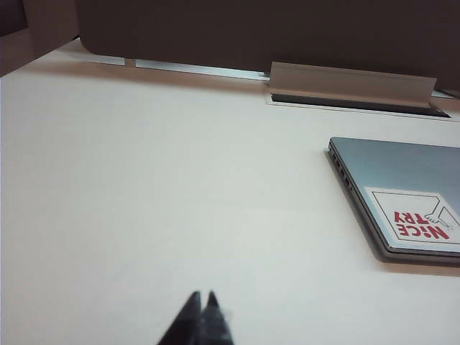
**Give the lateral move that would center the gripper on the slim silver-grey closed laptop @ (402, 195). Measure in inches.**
Right by 7.8 in.

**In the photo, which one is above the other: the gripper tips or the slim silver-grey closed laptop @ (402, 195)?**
The slim silver-grey closed laptop @ (402, 195).

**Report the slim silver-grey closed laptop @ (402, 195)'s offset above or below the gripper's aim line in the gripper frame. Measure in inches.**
Down by 4.9 in.

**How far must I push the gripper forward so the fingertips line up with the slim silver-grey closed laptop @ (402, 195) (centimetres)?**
25.3 cm.

